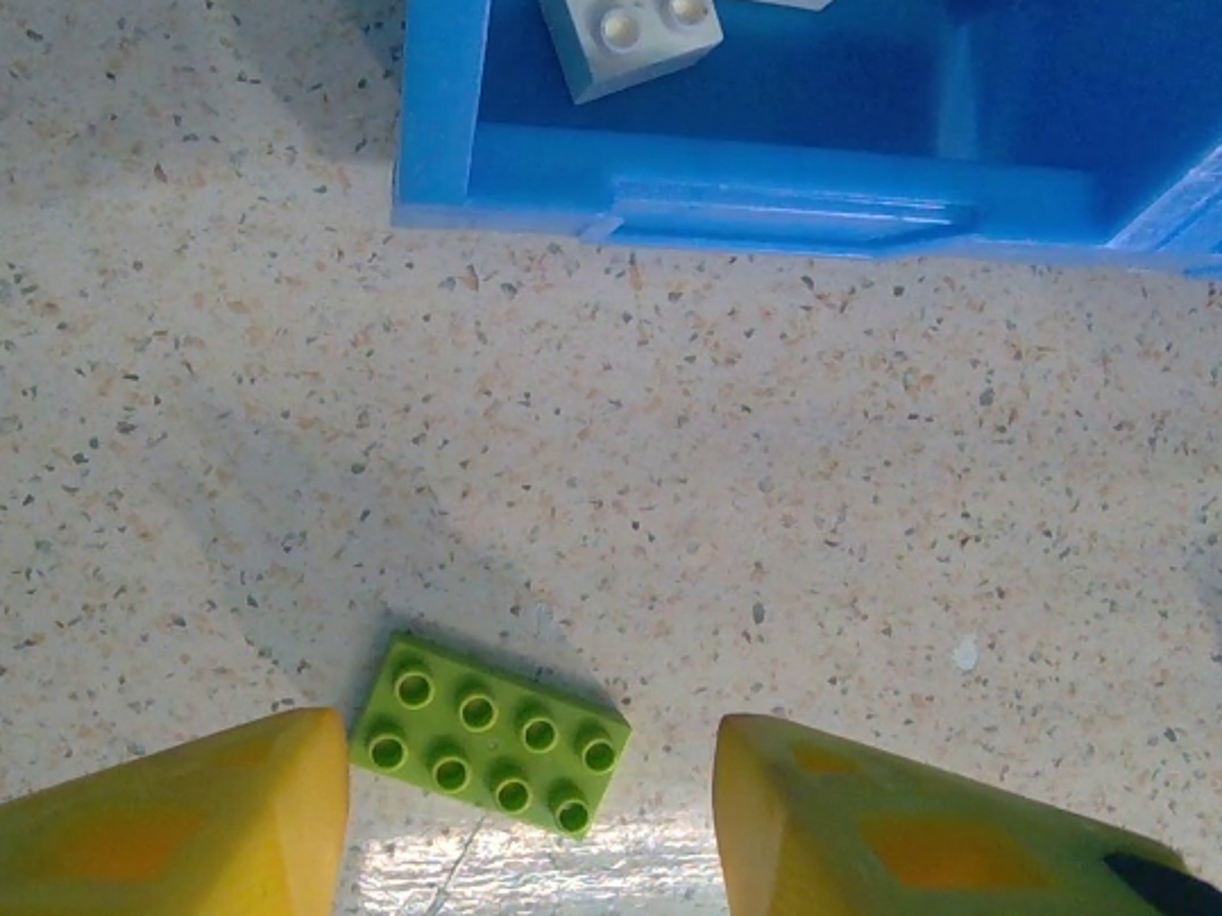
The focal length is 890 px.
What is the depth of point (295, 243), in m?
0.20
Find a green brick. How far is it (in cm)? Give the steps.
Location: (454, 726)
Endpoints: (370, 696), (609, 783)
Size in pixels = √((609 − 370)² + (783 − 696)²) = 254 px
Actual size ≈ 6.2 cm
Depth = focal length × actual size ÷ size in pixels = 890 × 6.2 ÷ 254 = 21.7 cm
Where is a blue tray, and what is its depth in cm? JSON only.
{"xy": [1019, 91], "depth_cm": 18.9}
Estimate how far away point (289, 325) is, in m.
0.20
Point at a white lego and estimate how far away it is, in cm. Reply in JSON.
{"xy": [624, 1], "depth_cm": 18.7}
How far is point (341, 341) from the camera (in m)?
0.21
